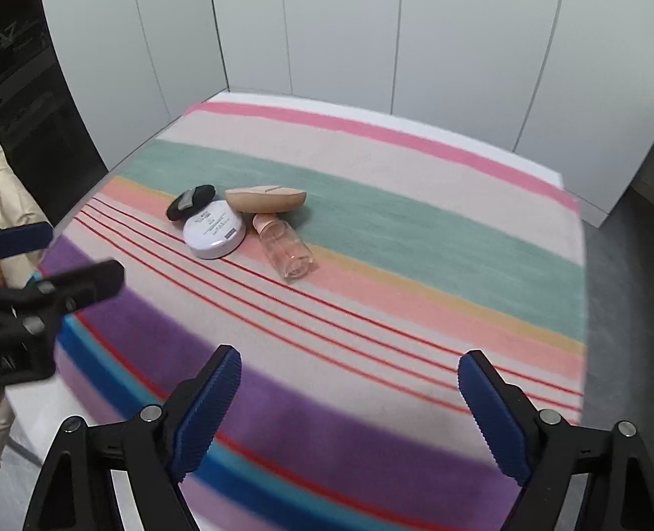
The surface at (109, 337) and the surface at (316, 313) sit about 178 millimeters from each other.
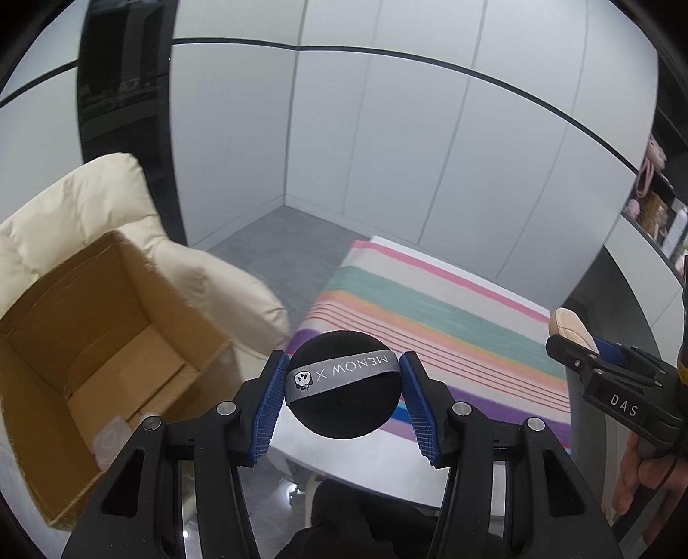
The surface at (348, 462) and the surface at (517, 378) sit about 352 millimeters from each other.
